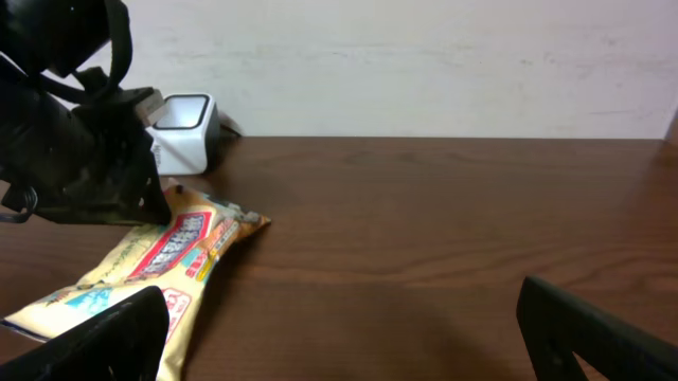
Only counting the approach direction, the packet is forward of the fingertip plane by 16.9 centimeters.
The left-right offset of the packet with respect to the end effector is 14.7 centimeters to the left.
